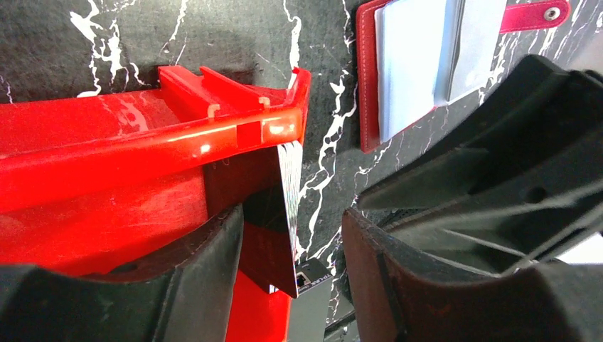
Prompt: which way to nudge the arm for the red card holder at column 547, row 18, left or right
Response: Right!

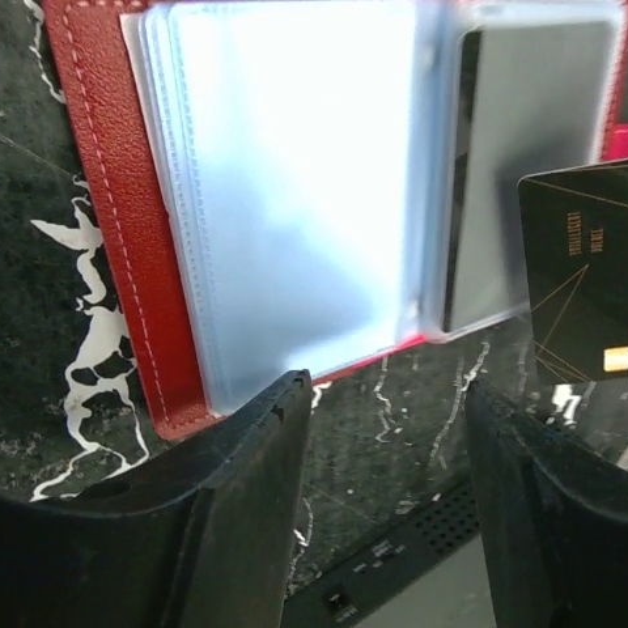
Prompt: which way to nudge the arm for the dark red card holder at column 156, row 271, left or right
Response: Left!

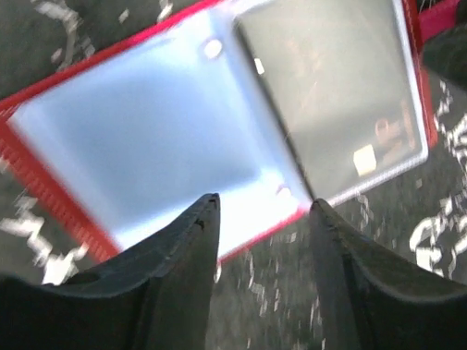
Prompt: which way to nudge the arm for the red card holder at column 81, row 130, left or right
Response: Left!

